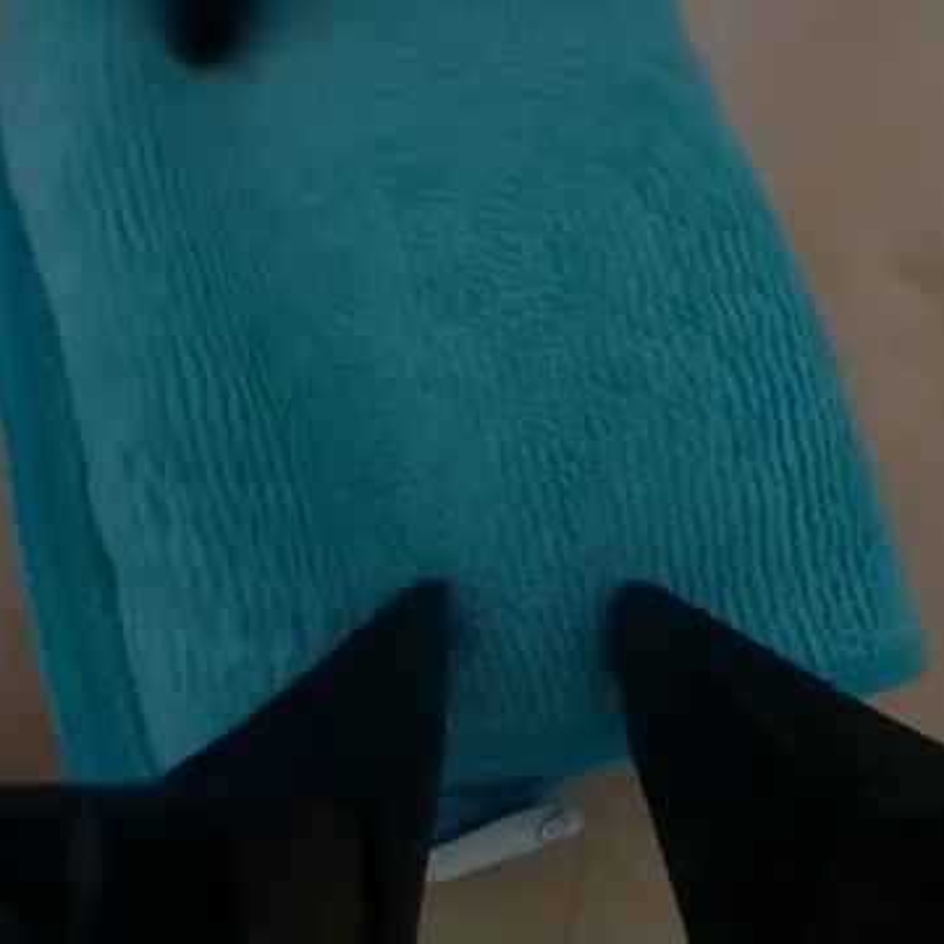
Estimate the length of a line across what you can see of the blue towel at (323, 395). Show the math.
Actual span: about 10.8 cm
Opposite edges: (6, 448), (811, 314)
Span in the image = sqrt((811 - 6)^2 + (448 - 314)^2) = 816 px
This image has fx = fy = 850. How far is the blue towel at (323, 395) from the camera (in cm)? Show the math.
Depth = focal length * actual span / span in the image = 850 * 10.8 / 816 = 11.2 cm
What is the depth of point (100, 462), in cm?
10.1
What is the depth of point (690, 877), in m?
0.081
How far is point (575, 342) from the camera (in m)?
0.115
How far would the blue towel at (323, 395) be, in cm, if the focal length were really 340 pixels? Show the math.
Depth = focal length * actual span / span in the image = 340 * 10.8 / 816 = 4.5 cm
